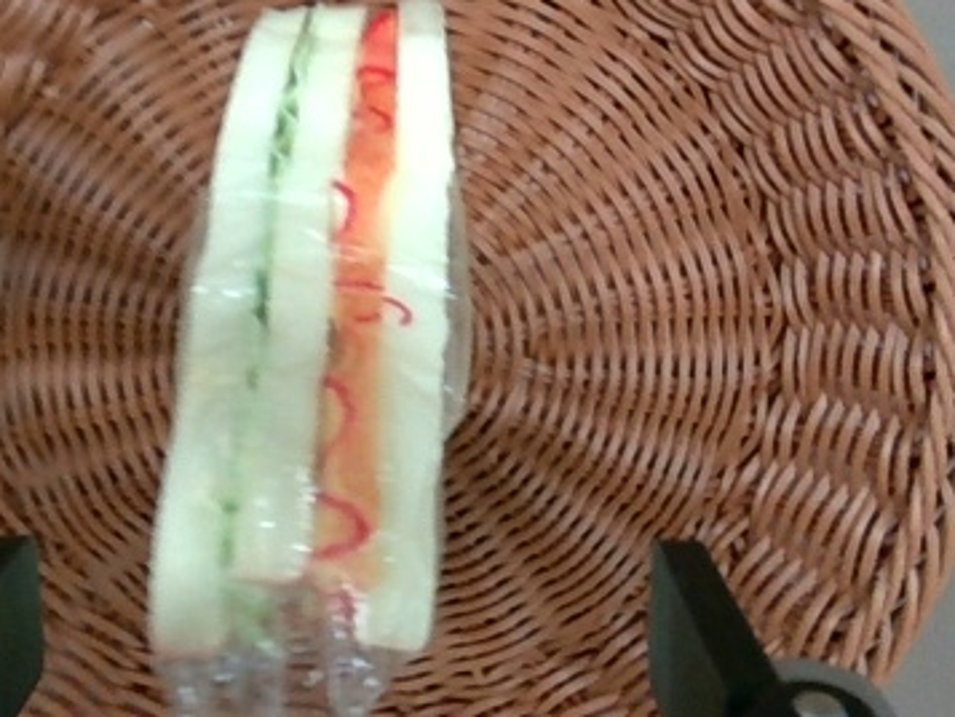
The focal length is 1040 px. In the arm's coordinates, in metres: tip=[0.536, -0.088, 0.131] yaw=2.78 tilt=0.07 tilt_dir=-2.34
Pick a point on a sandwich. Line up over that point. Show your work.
Sandwich: at (319, 375)
Going straight down, the gripper lands at: (355, 532)
Error right in the image: about -0.007 m
Error up in the image: about 0.023 m
Image right, in the arm's axes = (cos(yaw), sin(yaw)) = (cos(2.78), sin(2.78)) = (-0.935, 0.354)
Image up, in the arm's axes = (-sin(yaw), cos(yaw)) = (-0.354, -0.935)
Move = error right * image right + error up * image up = -0.007 * (-0.935, 0.354) + 0.023 * (-0.354, -0.935) = (-0.002, -0.024) m
New position = tip + move = (0.536, -0.088) + (-0.002, -0.024) = (0.534, -0.112) m
Distance to move = sqrt((-0.002)^2 + (-0.024)^2) = 0.024 m
Lined up before the move (within 0.02 m)? 0.024 >= 0.02, so no
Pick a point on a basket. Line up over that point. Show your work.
Basket: at (745, 242)
Going straight down, the gripper lands at: (355, 532)
Error right in the image: about 0.102 m
Error up in the image: about 0.034 m
Image right, in the arm's axes = (cos(yaw), sin(yaw)) = (cos(2.78), sin(2.78)) = (-0.935, 0.354)
Image up, in the arm's axes = (-sin(yaw), cos(yaw)) = (-0.354, -0.935)
Move = error right * image right + error up * image up = 0.102 * (-0.935, 0.354) + 0.034 * (-0.354, -0.935) = (-0.107, 0.004) m
New position = tip + move = (0.536, -0.088) + (-0.107, 0.004) = (0.429, -0.084) m
Distance to move = sqrt((-0.107)^2 + 0.004^2) = 0.107 m
Lined up before the move (within 0.02 m)? 0.107 >= 0.02, so no
